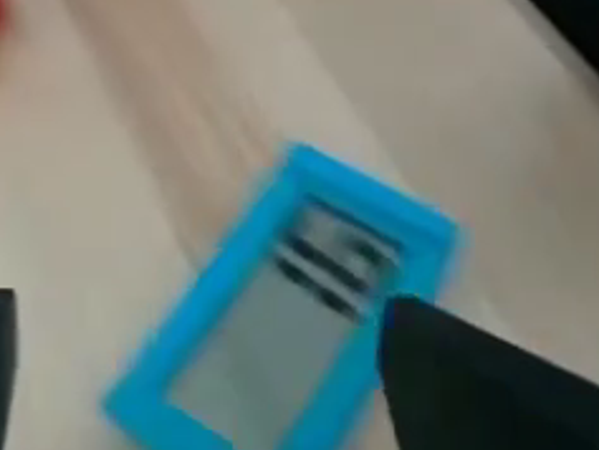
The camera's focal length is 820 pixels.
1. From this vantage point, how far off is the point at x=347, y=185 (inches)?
6.2 in.
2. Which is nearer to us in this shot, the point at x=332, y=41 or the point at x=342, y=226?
The point at x=342, y=226.
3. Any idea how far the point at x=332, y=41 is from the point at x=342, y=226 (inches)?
2.2 in.
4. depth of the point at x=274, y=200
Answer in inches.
6.1 in.
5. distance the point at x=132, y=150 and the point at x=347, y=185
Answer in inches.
2.0 in.
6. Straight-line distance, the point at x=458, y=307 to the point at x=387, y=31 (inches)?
2.6 in.
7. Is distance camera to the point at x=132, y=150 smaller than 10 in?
Yes.
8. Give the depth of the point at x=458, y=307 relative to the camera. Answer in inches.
6.4 in.
